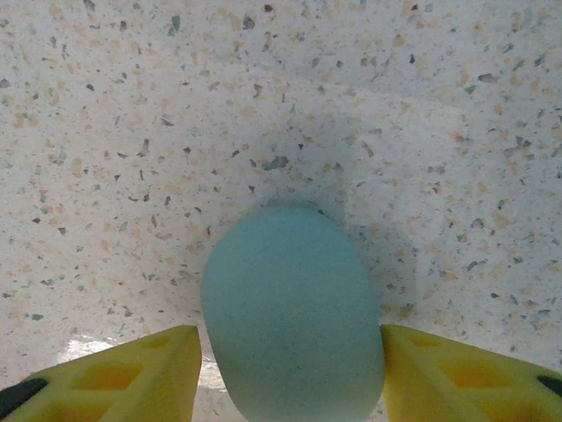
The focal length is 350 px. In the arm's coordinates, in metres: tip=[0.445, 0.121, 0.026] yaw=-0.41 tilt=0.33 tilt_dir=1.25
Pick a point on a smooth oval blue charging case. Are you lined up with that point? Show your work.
Smooth oval blue charging case: at (291, 312)
Spot straight below the gripper: (287, 342)
Error right in the image ≈ 0.002 m
Error up in the image ≈ 0.015 m
Image right, in the arm's axes = (cos(yaw), sin(yaw)) = (cos(-0.41), sin(-0.41)) = (0.917, -0.399)
Image up, in the arm's axes = (-sin(yaw), cos(yaw)) = (0.399, 0.917)
Move = error right × image right + error up × image up = 0.002 × (0.917, -0.399) + 0.015 × (0.399, 0.917) = (0.008, 0.013) m
New position = tip + move = (0.445, 0.121) + (0.008, 0.013) = (0.453, 0.134) m
Distance to move = √(0.008² + 0.013²) = 0.015 m
Lined up (within 0.02 m)? 0.015 < 0.02, so yes
